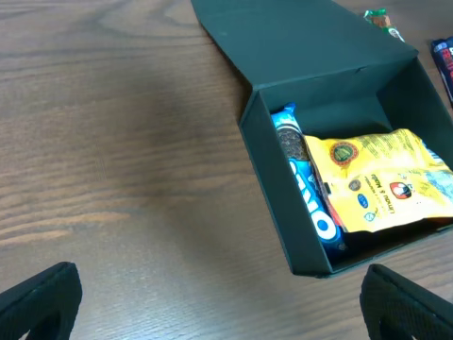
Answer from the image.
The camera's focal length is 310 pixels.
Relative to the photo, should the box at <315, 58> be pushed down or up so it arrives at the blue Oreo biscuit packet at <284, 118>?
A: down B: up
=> A
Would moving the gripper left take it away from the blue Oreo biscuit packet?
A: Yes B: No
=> A
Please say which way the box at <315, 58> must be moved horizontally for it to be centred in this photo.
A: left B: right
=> A
